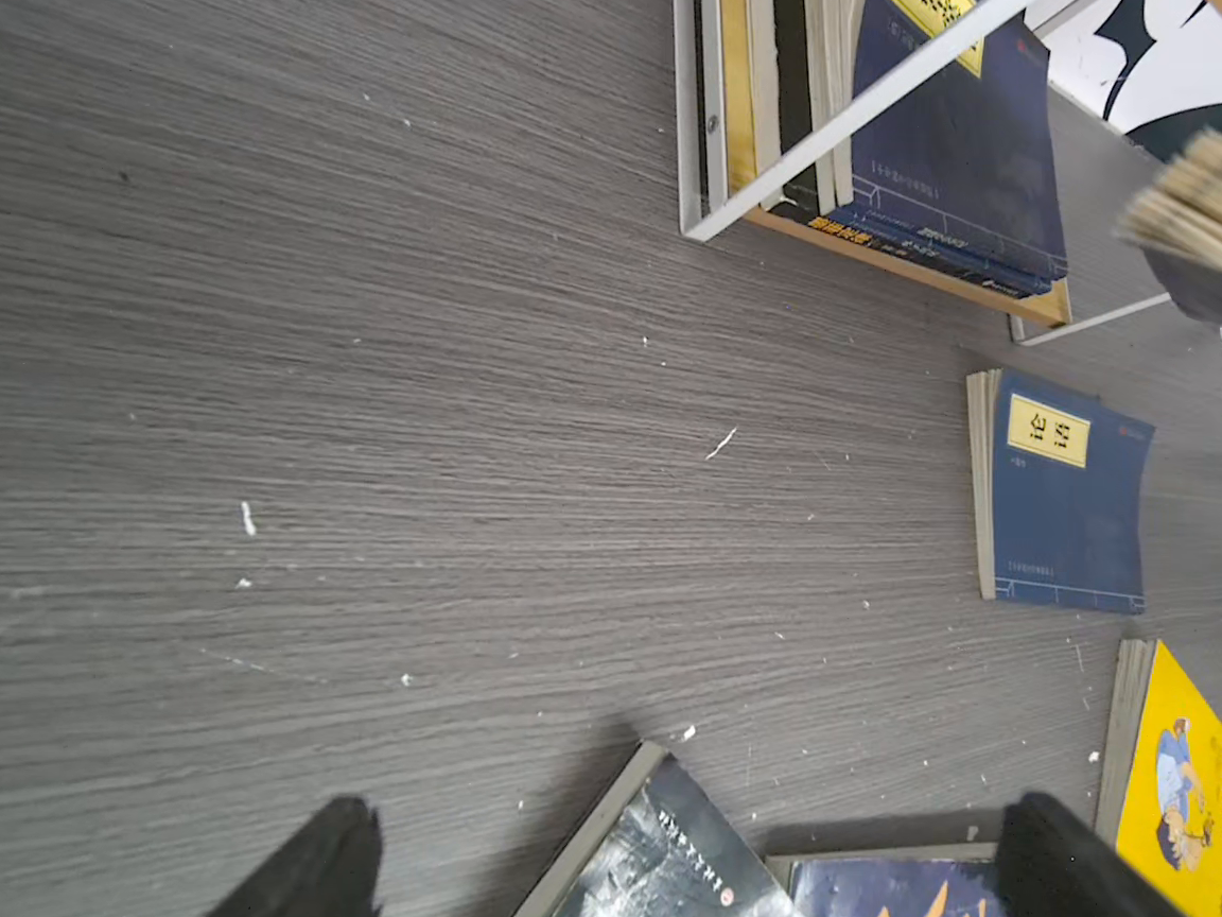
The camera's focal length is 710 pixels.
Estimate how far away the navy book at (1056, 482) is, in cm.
43.5
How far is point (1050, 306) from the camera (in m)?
0.460
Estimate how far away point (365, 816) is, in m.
0.095
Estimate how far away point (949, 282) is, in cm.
40.3
